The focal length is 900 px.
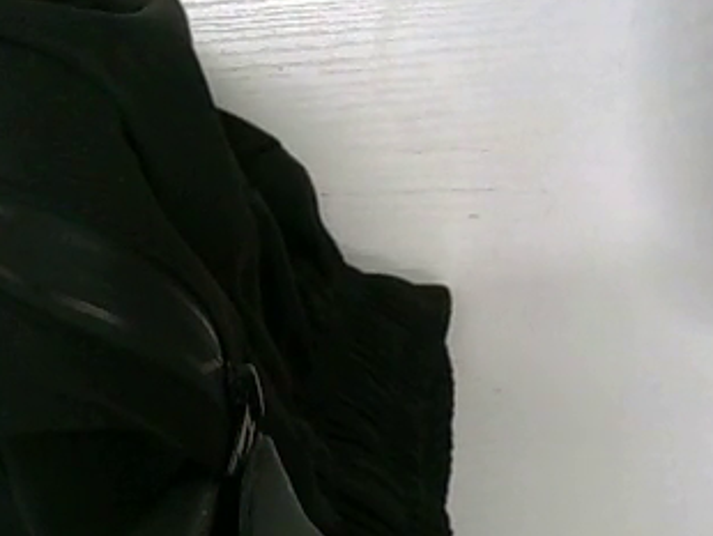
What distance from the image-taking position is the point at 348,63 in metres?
0.310

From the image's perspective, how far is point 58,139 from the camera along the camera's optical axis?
0.668ft

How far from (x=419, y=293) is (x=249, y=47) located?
101 millimetres

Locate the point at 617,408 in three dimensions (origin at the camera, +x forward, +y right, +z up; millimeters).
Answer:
(340, 96, -53)

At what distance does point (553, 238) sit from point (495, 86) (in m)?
0.056

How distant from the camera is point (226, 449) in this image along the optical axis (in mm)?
140

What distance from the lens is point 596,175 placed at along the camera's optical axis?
12.76 inches

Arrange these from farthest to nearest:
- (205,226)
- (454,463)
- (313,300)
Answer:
(454,463) → (313,300) → (205,226)

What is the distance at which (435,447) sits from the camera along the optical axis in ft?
0.999

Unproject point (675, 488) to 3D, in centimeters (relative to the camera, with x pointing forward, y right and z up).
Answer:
(34.7, 12.1, -8.4)

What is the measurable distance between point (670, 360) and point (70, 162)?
233 mm

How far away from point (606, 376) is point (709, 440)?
0.159 ft

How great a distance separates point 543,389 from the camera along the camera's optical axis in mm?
336

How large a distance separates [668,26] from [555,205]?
0.224 feet

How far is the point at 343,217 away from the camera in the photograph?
12.55 inches

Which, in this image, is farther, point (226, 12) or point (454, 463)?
point (454, 463)

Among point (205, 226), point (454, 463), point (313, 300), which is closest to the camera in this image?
point (205, 226)

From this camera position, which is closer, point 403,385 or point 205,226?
point 205,226

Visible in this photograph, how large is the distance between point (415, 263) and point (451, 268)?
0.013 m

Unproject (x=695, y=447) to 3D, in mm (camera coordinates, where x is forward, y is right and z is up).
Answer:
(345, 127, -68)

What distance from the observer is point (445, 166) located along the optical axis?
1.047 ft

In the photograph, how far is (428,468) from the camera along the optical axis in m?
0.298
